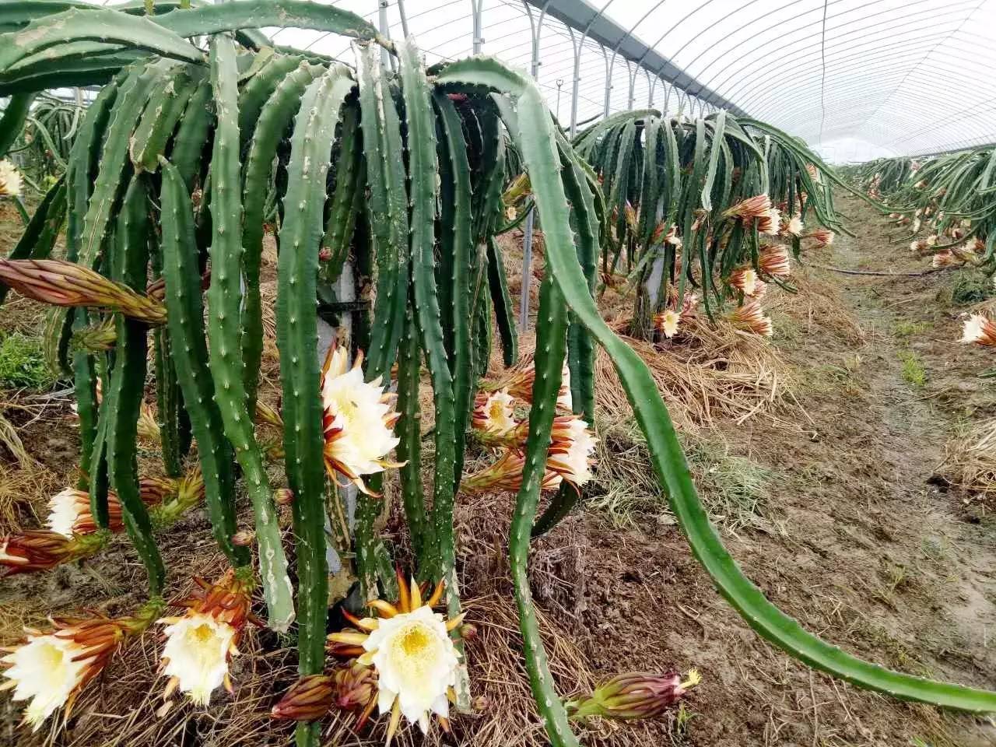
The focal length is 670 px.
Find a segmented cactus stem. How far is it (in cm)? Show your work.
Location: (231, 330)
Edge pixels: (212, 43), (271, 625)
Apparent span = sqrt((271 - 212)^2 + (625 - 43)^2) = 585 px
Actual span: about 91.2 cm
Distance from the camera = focal length * actual span / apparent span = 670 * 91.2 / 585 = 104.5 cm
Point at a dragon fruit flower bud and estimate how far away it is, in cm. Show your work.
Location: (633, 696)
Edge pixels: (568, 710), (700, 680)
Apparent span = sqrt((700 - 568)^2 + (710 - 680)^2) = 135 px
Actual span: about 23.6 cm
Distance from the camera = focal length * actual span / apparent span = 670 * 23.6 / 135 = 117.1 cm
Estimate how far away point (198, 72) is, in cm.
126.0
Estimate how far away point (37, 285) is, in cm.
93.9
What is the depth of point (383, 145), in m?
1.232
